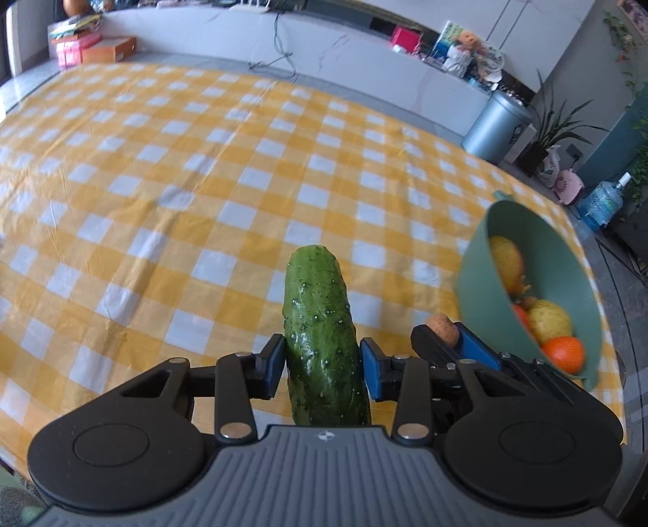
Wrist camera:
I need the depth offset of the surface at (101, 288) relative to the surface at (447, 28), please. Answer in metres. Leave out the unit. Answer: -1.009
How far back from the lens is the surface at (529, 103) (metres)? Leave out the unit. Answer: 1.437
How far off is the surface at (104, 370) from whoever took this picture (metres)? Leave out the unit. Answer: 0.161
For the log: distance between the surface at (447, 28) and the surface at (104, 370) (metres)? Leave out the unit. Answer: 1.971
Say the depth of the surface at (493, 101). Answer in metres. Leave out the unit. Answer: 1.197
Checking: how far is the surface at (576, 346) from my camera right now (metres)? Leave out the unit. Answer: 0.192
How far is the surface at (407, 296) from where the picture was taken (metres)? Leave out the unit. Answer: 0.268
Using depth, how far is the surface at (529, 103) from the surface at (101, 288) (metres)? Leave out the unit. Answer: 2.276
